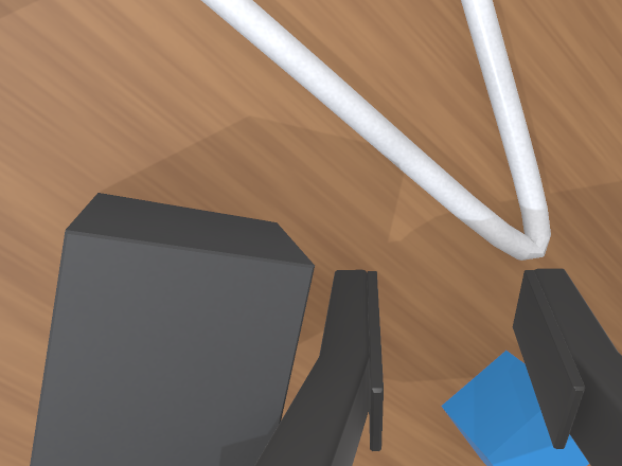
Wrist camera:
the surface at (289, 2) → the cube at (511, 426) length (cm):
9.8
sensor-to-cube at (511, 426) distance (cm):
11.4
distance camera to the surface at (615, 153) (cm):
12.8
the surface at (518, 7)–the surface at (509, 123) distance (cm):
2.5
